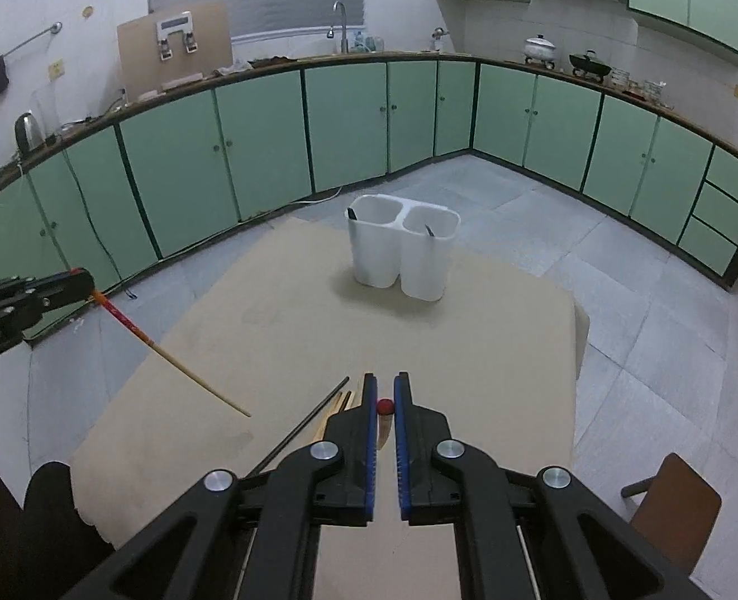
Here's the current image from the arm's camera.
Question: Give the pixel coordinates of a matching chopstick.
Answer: (384,406)

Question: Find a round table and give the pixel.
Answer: not visible

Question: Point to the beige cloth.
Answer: (284,339)

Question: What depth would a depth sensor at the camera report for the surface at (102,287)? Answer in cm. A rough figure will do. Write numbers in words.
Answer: one hundred twenty-five centimetres

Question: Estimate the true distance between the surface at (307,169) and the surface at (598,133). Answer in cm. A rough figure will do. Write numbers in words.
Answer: one hundred seventy-three centimetres

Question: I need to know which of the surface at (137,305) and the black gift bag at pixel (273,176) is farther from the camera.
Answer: black gift bag not found

